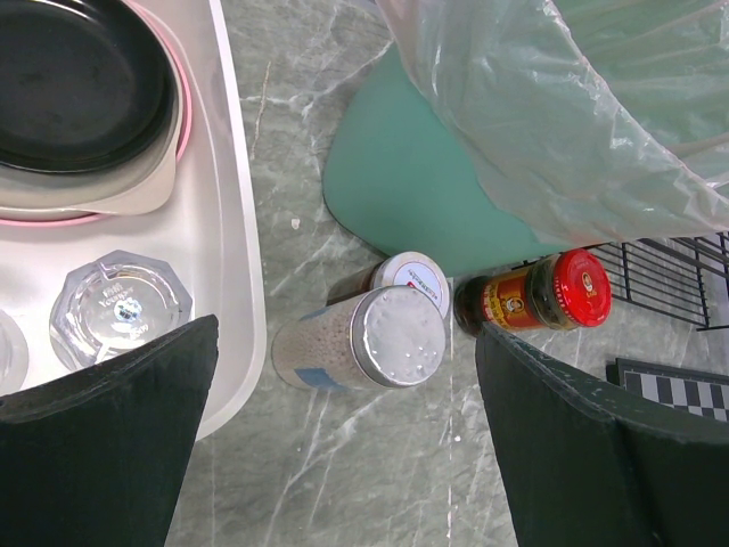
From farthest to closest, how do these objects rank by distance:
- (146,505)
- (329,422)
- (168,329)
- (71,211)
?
(329,422) > (168,329) > (71,211) > (146,505)

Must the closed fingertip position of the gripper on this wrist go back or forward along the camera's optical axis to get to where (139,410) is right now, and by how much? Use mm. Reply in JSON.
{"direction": "back", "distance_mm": 51}

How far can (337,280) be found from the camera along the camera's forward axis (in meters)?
0.404

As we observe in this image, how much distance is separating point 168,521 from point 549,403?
9.9cm

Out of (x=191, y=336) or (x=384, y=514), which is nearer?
(x=191, y=336)

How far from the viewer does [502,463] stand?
4.67 inches

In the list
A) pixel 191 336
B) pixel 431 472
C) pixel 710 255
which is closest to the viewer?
pixel 191 336

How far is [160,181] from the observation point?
0.305 meters

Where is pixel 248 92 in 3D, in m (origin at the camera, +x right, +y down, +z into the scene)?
(-0.103, -0.165, 0.400)

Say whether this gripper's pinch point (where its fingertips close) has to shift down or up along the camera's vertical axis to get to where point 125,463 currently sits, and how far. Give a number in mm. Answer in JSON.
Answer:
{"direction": "down", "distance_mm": 22}

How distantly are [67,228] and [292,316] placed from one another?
174 mm

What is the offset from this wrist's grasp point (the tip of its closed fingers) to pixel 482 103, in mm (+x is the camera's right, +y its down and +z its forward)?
(68, -107, 80)

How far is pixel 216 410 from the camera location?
25.7 centimetres

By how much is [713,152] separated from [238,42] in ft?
1.258

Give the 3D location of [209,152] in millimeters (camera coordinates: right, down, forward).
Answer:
(-114, -92, 329)

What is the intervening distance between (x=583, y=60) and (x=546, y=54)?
1.6cm

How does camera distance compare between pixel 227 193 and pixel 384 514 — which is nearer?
pixel 227 193

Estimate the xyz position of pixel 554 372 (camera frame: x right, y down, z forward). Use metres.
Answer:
(0.042, 0.021, 0.098)

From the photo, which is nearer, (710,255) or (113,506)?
(113,506)

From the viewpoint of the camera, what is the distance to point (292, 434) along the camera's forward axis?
0.355 m

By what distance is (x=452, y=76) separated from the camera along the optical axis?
9.28 inches

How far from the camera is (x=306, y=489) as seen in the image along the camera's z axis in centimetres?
35.2

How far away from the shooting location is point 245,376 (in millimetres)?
271

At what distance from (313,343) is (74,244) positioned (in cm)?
17.9

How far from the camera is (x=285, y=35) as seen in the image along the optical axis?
43.1 cm

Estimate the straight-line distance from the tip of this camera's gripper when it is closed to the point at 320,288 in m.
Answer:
0.247
